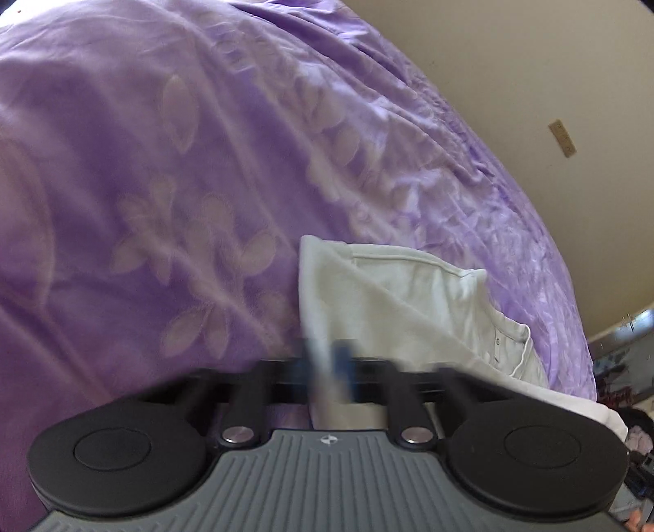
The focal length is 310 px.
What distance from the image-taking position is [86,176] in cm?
9.4

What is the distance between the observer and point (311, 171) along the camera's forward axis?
211 mm

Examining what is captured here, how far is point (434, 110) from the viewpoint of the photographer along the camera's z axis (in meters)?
0.638

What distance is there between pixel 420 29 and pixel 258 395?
1721 mm

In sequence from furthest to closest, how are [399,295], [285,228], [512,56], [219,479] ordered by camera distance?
[512,56] → [399,295] → [285,228] → [219,479]

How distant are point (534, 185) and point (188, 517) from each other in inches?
81.27

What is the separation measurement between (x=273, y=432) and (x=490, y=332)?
33.1cm

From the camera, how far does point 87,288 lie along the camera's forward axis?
9.2 centimetres

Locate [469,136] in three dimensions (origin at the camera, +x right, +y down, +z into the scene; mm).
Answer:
(421, -406, 772)

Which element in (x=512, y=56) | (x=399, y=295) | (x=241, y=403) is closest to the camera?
(x=241, y=403)

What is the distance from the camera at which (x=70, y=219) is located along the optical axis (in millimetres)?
88

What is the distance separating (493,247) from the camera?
0.451 meters

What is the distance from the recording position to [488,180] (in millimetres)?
698

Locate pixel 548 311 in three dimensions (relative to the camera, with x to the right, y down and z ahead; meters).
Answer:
(0.495, 0.085, 0.550)

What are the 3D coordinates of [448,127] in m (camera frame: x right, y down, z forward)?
(0.305, -0.369, 0.666)

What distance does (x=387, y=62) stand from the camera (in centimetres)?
47.0

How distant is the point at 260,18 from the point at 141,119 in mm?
272

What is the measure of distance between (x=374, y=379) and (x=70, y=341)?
114mm

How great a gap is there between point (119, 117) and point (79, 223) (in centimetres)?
5.5

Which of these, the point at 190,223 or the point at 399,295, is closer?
the point at 190,223

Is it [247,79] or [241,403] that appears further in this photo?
[247,79]

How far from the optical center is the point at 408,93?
0.442 meters

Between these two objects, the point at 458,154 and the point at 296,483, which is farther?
the point at 458,154
